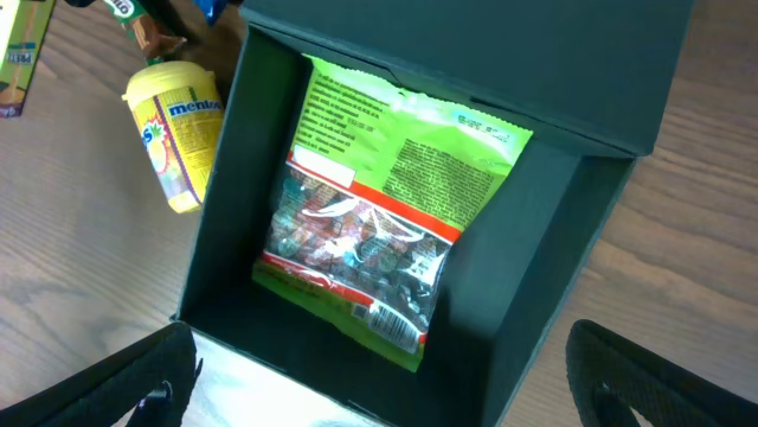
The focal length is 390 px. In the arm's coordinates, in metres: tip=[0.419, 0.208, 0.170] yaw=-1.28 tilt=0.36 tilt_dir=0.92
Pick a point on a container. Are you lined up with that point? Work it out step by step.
Container: at (172, 96)
Spot straight below the gripper: (428, 237)
Error right in the picture ≈ -0.158 m
Error up in the picture ≈ 0.085 m
Picture right, in the arm's axes = (cos(yaw), sin(yaw)) = (cos(-1.28), sin(-1.28)) = (0.287, -0.958)
Picture up, in the arm's axes = (-sin(yaw), cos(yaw)) = (0.958, 0.287)
Move = error right × picture right + error up × picture up = -0.158 × (0.287, -0.958) + 0.085 × (0.958, 0.287) = (0.036, 0.176) m
Goal = tip + move = (0.419, 0.208) + (0.036, 0.176) = (0.455, 0.384) m
Length of the move = √(0.036² + 0.176²) = 0.180 m
Lined up (within 0.02 m)? 0.180 ≥ 0.02, so no
